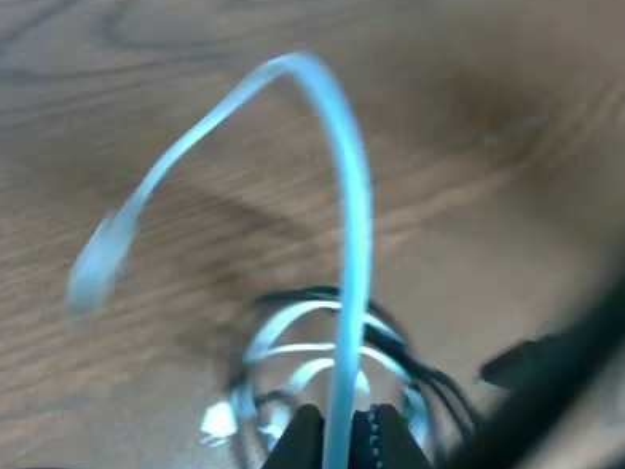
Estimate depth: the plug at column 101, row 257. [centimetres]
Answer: Approximately 35.7 cm.
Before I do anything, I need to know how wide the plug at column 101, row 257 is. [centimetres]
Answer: Somewhere near 2.8 cm.
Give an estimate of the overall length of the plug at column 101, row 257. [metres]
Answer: I'd put the plug at column 101, row 257 at 0.074 m.
